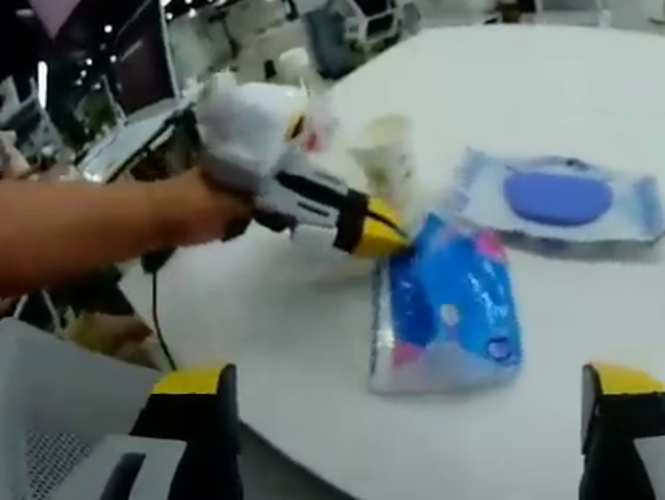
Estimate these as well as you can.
How far off is the tissue pack near (450, 307) from whoever took this picture in centimetres? Digits only. 21.9
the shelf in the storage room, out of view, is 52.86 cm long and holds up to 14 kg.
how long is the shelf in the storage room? the shelf in the storage room is 52.86 cm long.
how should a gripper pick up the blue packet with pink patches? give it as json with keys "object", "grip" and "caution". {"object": "blue packet with pink patches", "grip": "close gently on an edge or across the body", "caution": "don't squeeze hard, the soft wrapper could tear or crumple"}
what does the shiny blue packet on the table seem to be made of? it looks like it's made of thin, shiny plastic film.
Between the surface at (453, 68) and the packet near (561, 200), what's the distance in centimetres? Digits only. 49.3
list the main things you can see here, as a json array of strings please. ["white table", "blue packet with pink patches", "pale packet with a blue lid", "pale cup", "person's arm", "hand-held gripper with yellow tips", "gripper jaws at the bottom edge"]
Is the cup near (383, 155) set back farther from the camera than the surface at (269, 97)? (Y/N) Y
